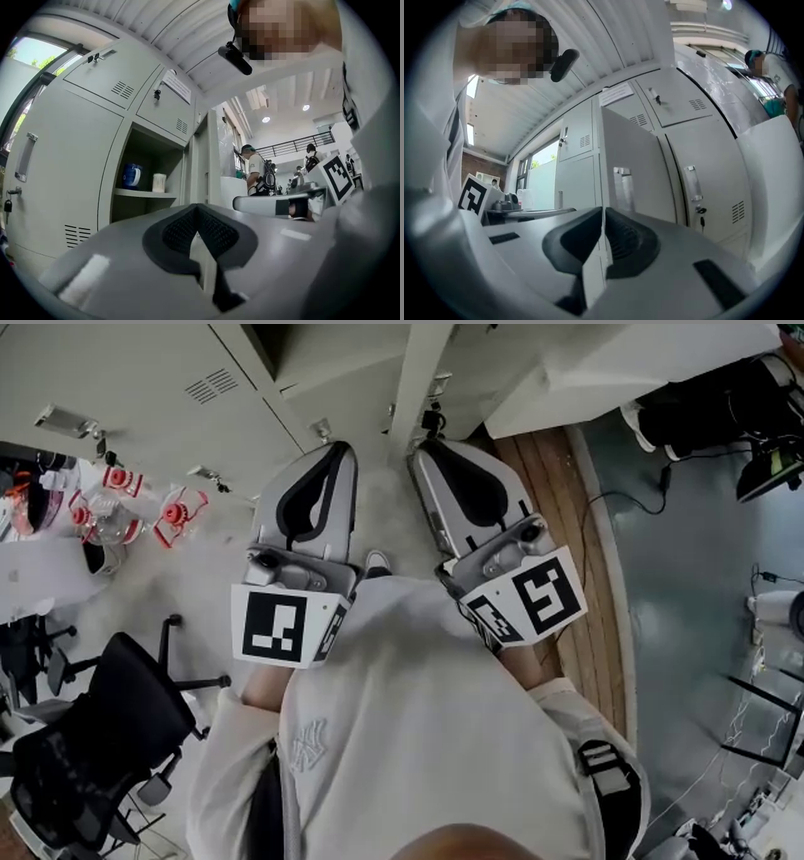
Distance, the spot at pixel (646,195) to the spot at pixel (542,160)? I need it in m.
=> 2.7 meters
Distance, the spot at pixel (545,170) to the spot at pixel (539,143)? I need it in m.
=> 0.8 meters
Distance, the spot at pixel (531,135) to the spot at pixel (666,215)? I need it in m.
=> 2.9 meters
